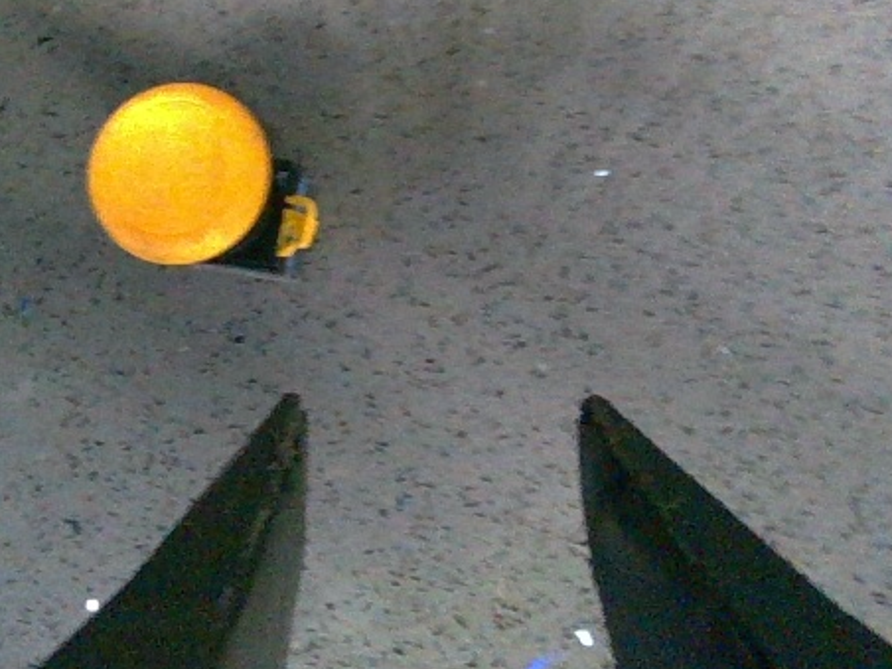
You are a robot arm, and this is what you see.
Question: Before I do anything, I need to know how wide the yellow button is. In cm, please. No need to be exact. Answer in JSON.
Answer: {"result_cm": 4}

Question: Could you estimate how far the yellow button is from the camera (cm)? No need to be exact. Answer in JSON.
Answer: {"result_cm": 15}

